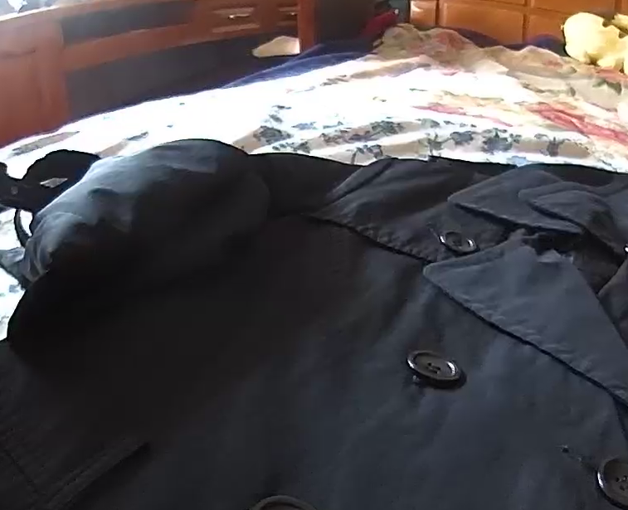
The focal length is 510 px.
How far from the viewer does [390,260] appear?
292 millimetres

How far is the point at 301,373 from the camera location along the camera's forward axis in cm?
19.5

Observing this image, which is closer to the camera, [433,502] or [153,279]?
[433,502]

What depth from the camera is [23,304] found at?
0.638ft

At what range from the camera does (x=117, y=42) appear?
1.23m

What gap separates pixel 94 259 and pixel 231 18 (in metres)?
1.62

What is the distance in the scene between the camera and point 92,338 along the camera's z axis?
0.20 m

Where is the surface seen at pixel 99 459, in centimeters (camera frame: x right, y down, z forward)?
(-6.9, 6.3, 14.3)

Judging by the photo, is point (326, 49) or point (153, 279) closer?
point (153, 279)

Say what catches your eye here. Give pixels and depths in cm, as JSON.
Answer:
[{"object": "black double-breasted coat", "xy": [381, 422], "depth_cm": 17.4}]

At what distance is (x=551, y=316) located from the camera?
243 mm

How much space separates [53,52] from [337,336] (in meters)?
1.19

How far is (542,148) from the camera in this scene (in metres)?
0.56

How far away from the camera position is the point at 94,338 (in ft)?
0.65

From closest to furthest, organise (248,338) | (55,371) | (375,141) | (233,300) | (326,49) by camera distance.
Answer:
(55,371) < (248,338) < (233,300) < (375,141) < (326,49)

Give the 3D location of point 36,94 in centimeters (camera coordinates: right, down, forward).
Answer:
(-63.5, -41.8, 105.1)

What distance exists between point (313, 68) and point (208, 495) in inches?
42.60

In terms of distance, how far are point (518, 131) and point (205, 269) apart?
0.49m
